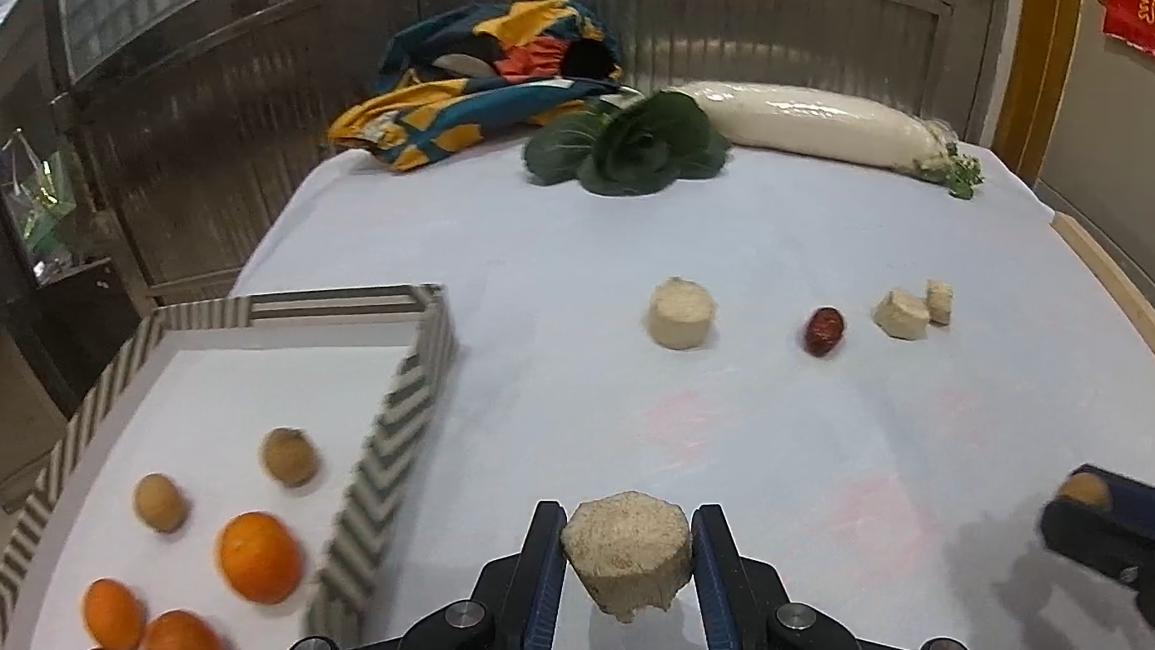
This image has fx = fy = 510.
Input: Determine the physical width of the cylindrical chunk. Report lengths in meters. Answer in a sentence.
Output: A grasp on the cylindrical chunk requires a jaw opening of about 0.026 m.
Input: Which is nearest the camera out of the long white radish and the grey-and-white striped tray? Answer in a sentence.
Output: Of the long white radish and the grey-and-white striped tray, the camera is closer to the grey-and-white striped tray.
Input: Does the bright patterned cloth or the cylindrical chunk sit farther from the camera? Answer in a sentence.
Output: Of the bright patterned cloth and the cylindrical chunk, the more remote from the camera is the bright patterned cloth.
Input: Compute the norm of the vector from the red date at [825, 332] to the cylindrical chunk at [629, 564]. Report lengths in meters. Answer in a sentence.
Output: The red date and the cylindrical chunk sit about 0.178 m from each other.
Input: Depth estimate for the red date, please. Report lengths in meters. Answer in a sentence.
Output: The range from the camera to the red date is 0.236 m.
